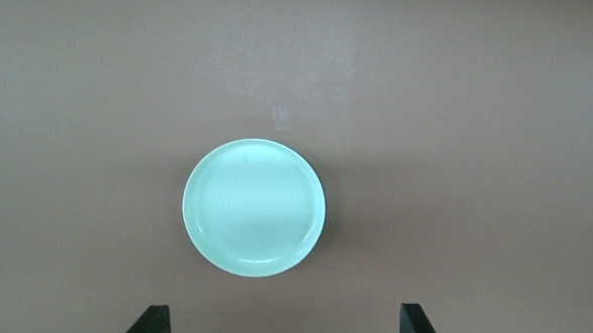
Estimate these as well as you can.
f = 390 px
left or right of the gripper, the green plate located at 253,210?
Left.
How deep is the green plate located at 253,210 relative to the fingertips, in the gripper's pointing direction? A rough figure will do.
0.36 m.
